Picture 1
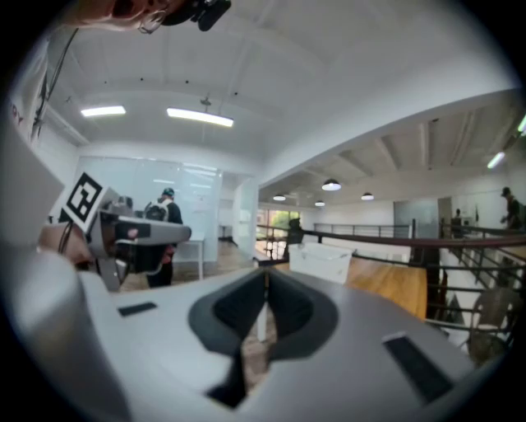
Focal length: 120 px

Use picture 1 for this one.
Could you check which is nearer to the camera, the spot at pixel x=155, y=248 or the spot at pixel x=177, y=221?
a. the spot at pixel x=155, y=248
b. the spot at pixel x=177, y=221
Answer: a
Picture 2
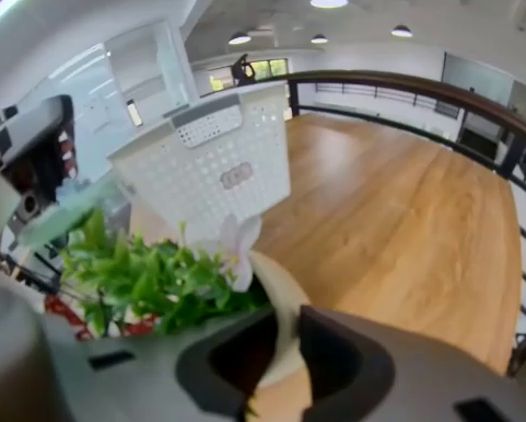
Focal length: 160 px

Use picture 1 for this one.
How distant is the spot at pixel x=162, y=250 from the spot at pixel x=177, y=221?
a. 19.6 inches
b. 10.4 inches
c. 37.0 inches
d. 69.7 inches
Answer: d
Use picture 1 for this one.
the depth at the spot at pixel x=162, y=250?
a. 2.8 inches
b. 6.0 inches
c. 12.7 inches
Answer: b
